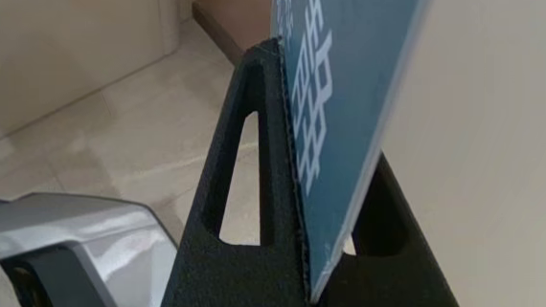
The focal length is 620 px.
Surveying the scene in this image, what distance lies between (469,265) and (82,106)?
0.625 meters

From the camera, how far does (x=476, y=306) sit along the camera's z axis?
78.6 cm

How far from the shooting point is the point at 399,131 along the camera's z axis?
0.661 metres

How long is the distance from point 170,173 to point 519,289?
495mm

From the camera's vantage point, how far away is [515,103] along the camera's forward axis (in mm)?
503

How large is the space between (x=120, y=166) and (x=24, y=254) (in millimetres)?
288

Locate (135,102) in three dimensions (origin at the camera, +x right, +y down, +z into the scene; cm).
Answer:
(-22.6, -8.3, 98.6)

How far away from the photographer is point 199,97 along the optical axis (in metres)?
1.002

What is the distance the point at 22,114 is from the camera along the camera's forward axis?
0.945 m

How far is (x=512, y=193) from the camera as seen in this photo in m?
0.581

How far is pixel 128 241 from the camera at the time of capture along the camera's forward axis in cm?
65.8

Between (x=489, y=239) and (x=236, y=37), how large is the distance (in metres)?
0.596

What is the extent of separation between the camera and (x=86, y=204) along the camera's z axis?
67.0 centimetres

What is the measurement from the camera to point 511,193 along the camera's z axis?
584 millimetres

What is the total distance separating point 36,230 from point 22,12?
361 mm

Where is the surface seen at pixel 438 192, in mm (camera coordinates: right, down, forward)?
(175, 41, 675)

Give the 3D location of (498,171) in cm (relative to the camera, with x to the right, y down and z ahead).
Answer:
(20.4, 1.6, 57.7)
